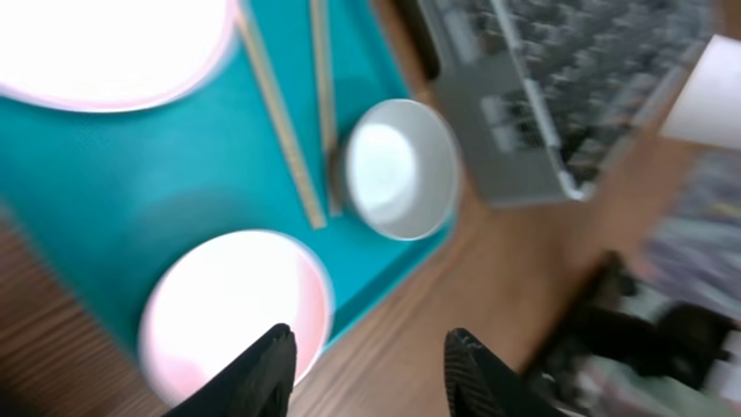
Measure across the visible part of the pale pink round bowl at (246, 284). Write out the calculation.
True size ≈ 12.0 cm
Edges: (139, 331), (330, 295)
Size in pixels = √((330 - 139)² + (331 - 295)²) = 194 px
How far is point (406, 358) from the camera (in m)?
0.38
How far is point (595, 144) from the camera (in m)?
0.44
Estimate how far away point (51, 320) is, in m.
0.23
